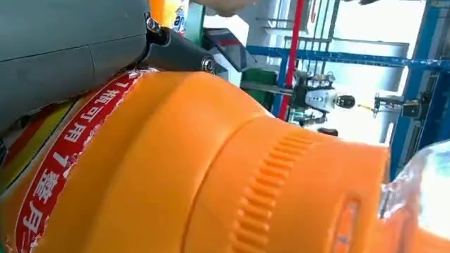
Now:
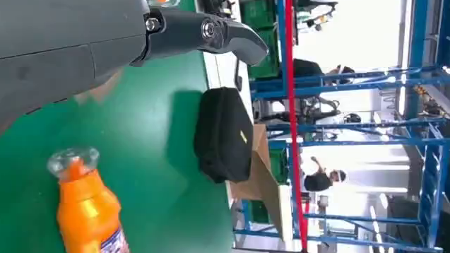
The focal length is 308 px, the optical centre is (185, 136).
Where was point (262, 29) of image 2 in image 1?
hidden
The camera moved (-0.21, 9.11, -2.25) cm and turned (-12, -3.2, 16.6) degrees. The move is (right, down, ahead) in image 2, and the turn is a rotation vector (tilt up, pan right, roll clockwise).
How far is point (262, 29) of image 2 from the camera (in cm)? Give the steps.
In image 1: hidden, so can't triangulate
Estimated depth ≈ 231.1 cm
